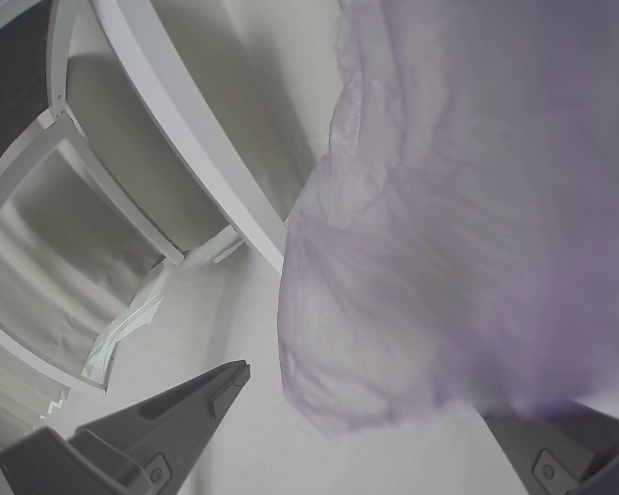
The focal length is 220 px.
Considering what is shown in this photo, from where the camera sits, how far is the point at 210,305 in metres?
0.33

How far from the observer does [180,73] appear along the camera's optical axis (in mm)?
111

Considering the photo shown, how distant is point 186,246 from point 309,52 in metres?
0.40

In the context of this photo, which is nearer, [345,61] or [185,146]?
[185,146]

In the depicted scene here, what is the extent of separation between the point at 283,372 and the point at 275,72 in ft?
1.20

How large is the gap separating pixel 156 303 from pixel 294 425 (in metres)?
0.40

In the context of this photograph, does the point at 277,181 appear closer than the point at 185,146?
No

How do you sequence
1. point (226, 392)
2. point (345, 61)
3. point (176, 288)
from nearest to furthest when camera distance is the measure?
point (226, 392) < point (345, 61) < point (176, 288)

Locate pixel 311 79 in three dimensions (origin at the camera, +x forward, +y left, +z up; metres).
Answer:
(0.254, 0.005, 0.222)

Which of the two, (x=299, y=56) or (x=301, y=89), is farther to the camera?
(x=301, y=89)

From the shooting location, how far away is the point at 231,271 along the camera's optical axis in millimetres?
365

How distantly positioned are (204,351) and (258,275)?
129 millimetres

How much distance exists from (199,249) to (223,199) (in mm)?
333

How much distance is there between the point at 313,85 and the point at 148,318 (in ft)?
1.66

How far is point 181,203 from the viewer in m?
0.36

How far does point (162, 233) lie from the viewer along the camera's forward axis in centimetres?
42.9

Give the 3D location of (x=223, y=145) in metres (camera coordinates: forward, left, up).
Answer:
(0.145, 0.061, 0.070)

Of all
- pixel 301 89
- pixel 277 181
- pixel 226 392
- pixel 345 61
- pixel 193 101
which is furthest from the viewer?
pixel 277 181

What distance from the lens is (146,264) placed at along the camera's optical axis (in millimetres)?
455

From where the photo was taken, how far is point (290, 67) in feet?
0.82

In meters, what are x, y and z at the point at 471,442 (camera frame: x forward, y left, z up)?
(0.100, -0.112, -0.144)

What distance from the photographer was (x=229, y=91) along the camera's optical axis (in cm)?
24.3

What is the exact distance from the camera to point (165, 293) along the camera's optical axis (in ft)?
1.40
